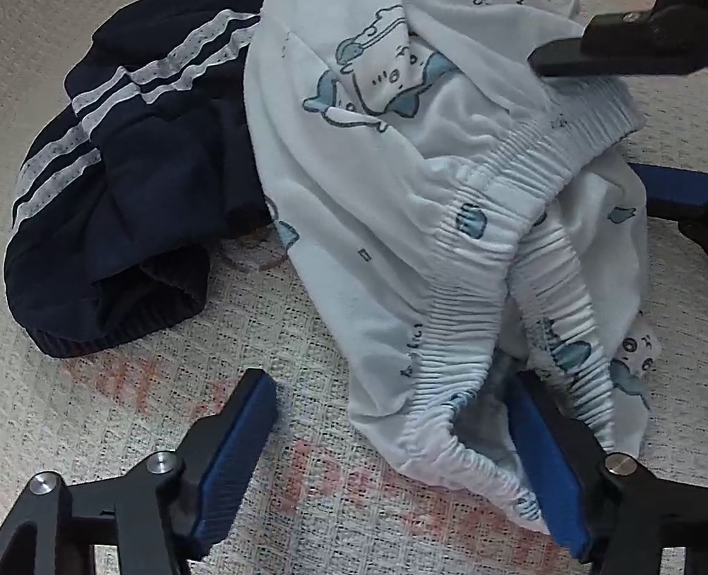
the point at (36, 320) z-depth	12.4 cm
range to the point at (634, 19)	8.2 cm
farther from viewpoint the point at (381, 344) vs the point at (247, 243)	the point at (247, 243)
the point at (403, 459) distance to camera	10.6 cm
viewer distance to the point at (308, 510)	11.2 cm
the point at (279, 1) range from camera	13.6 cm
